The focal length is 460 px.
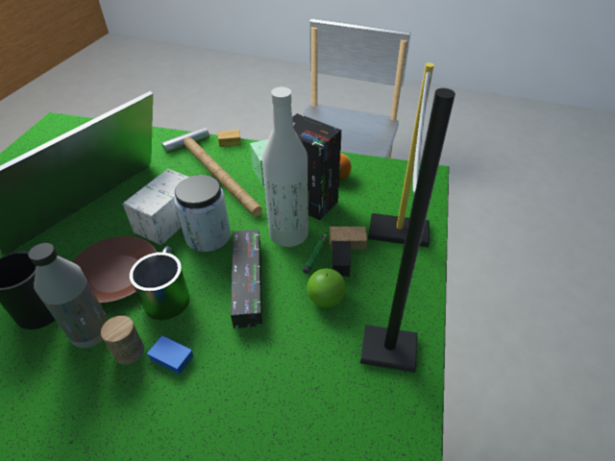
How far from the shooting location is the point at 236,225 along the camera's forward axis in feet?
3.040

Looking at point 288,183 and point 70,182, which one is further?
point 70,182

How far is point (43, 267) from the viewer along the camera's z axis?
2.060 feet

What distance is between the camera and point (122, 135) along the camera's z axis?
0.906 metres

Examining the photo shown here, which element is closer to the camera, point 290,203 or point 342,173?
point 290,203

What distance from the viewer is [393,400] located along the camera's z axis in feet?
2.182

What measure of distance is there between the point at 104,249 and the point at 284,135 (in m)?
0.407

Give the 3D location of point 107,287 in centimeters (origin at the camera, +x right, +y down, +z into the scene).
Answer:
(-34.6, 9.9, 81.4)

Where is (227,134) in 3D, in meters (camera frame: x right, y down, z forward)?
(-0.191, -0.228, 1.110)

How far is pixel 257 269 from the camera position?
796 mm

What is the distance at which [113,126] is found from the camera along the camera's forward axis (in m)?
0.864

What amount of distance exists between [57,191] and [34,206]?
4.5 cm

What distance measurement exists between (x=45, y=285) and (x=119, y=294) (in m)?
0.162

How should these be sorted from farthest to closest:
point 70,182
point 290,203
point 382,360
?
point 70,182, point 290,203, point 382,360

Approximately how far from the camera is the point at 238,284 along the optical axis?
2.536 ft

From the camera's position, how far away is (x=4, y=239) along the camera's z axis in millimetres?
842

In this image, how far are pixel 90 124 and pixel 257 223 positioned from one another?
34.0 cm
